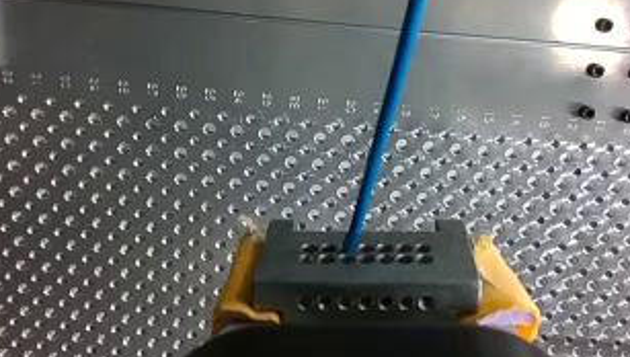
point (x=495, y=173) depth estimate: 44.9 cm
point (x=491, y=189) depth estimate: 45.5 cm
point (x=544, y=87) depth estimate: 42.7 cm
